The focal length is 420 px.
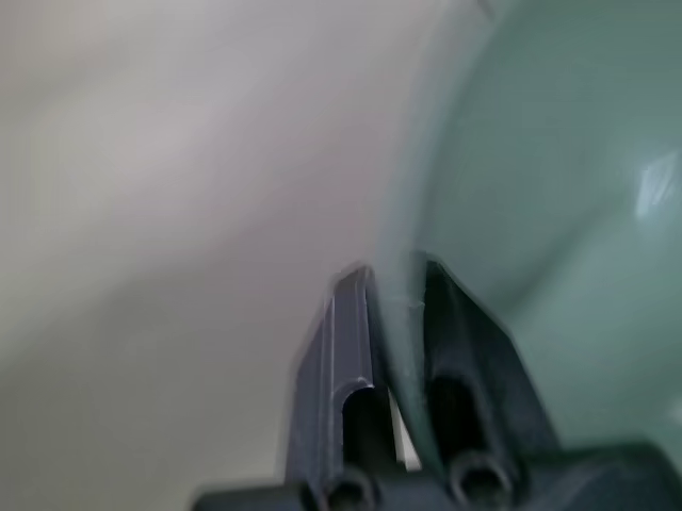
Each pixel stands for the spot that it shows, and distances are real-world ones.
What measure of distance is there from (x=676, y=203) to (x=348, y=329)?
0.097 metres

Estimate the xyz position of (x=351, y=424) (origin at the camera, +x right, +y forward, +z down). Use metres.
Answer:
(0.002, 0.058, 0.023)

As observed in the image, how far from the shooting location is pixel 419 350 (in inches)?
2.66

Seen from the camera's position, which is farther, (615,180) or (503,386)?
(615,180)

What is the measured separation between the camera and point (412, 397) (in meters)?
0.063

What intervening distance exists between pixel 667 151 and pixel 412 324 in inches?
3.46

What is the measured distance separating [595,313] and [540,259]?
22 millimetres

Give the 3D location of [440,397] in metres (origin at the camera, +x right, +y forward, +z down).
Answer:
(0.015, 0.061, 0.021)

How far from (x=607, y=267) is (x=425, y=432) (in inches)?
3.10

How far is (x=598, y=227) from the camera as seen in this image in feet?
0.353

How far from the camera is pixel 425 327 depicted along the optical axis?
6.7 centimetres

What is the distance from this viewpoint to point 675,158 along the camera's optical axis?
0.105 meters

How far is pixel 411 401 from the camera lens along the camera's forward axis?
0.207 feet

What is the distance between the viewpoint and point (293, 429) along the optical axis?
0.060 meters

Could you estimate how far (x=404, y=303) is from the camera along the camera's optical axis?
0.072m

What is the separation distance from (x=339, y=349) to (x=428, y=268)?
0.021m

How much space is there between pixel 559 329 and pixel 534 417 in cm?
6.1

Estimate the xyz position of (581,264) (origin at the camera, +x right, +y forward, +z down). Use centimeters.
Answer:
(6.4, 10.8, 0.2)

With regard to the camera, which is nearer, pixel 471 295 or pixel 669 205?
pixel 471 295

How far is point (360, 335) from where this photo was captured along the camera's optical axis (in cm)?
6.7
